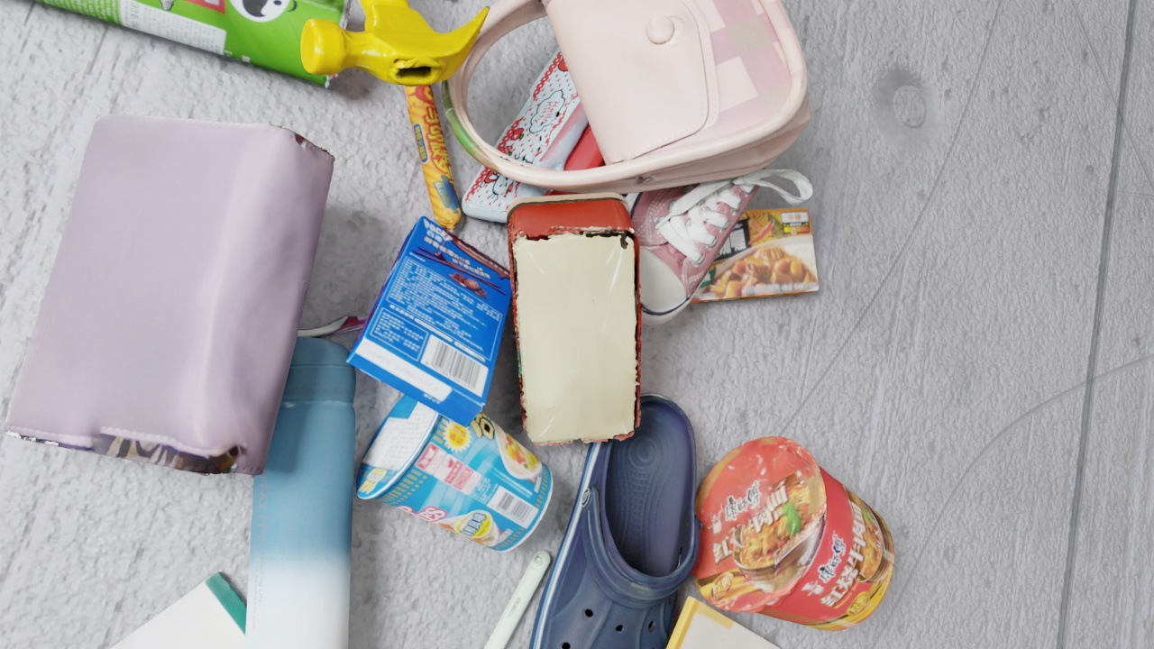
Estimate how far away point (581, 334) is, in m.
0.527
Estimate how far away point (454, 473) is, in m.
0.521
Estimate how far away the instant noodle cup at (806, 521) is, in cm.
64.9
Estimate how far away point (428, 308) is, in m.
0.545
